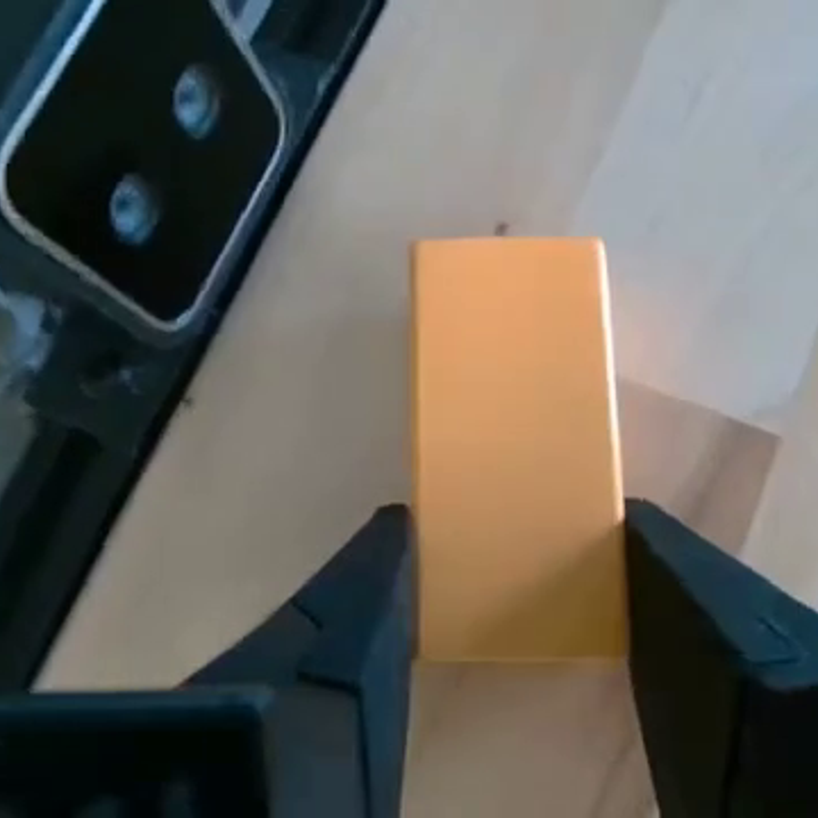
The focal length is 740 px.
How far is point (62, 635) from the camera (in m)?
0.117
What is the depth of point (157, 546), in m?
0.119
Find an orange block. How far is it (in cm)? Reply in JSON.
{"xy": [519, 453], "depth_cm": 9.8}
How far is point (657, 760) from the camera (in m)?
0.080
